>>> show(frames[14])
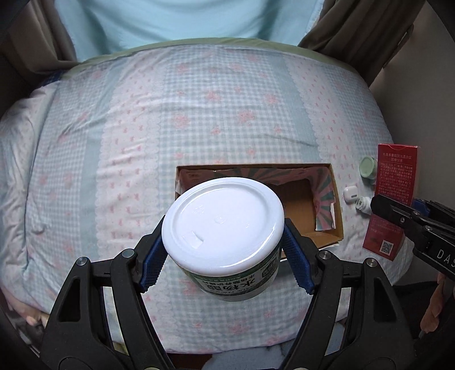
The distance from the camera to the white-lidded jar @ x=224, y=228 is 8.5 cm.
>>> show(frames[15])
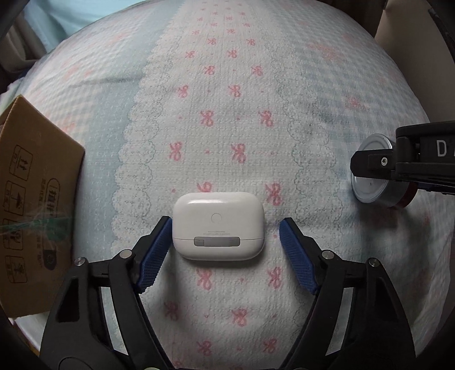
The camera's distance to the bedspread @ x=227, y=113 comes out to 13.5 cm.
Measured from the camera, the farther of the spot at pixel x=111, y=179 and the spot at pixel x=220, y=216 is the spot at pixel x=111, y=179.
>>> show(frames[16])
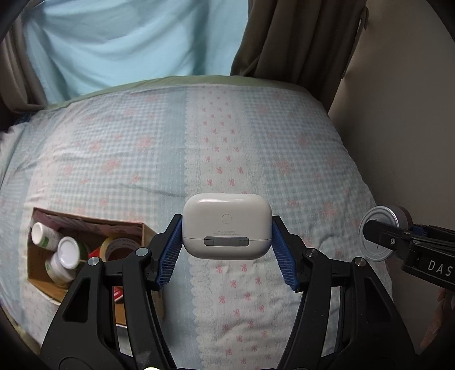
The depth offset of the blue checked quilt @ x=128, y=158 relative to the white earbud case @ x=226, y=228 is 29.0 cm.
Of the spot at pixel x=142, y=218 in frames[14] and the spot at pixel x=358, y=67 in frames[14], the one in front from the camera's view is the spot at pixel x=142, y=218 in frames[14].
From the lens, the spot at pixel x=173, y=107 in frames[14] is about 43.1 cm away.
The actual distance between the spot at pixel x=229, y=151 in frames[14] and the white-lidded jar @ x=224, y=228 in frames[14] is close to 33.9 cm.
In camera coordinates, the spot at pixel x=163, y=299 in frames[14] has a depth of 30.1 cm.
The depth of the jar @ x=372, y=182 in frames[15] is 9.1 cm.
